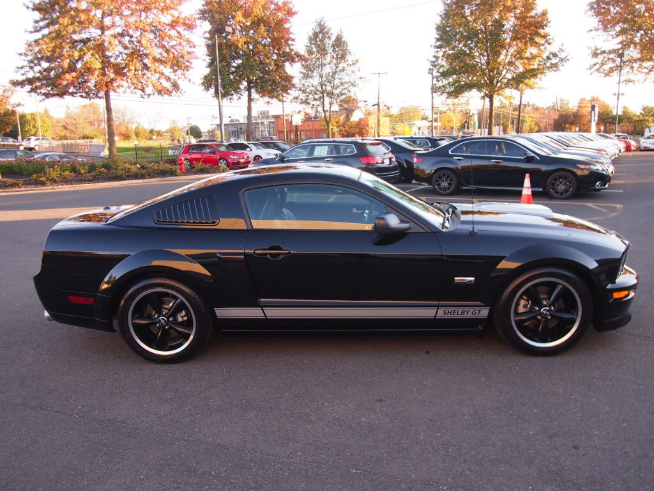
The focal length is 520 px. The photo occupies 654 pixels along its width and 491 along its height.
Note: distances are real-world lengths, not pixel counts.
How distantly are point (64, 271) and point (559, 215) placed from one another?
4.28 meters

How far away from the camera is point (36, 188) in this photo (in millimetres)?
20062

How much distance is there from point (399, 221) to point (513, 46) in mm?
31472

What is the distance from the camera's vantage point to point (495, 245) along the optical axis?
3.83 metres

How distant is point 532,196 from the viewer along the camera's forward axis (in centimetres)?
1314

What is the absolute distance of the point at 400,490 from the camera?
8.24 ft

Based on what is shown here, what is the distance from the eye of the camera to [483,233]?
3918 millimetres

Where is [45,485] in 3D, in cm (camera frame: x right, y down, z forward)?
(-144, 123, 264)

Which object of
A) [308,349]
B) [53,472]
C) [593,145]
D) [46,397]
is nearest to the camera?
[53,472]

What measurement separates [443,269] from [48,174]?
860 inches

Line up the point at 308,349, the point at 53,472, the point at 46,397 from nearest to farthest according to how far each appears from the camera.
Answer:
the point at 53,472 → the point at 46,397 → the point at 308,349

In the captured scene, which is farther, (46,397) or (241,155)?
(241,155)

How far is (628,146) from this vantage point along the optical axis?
4441cm

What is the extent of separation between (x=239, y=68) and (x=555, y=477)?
37222 mm

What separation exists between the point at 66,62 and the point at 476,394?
1063 inches

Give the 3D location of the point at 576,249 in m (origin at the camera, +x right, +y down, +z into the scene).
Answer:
(1.85, 0.03, 3.84)

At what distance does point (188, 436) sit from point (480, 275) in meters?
2.29

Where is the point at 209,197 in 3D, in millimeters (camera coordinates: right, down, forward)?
(-928, -382, 4086)

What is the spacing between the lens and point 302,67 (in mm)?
42281

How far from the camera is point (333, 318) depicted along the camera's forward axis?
3926mm

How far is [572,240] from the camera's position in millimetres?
3900

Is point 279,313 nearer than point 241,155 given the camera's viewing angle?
Yes

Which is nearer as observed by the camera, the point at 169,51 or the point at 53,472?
the point at 53,472
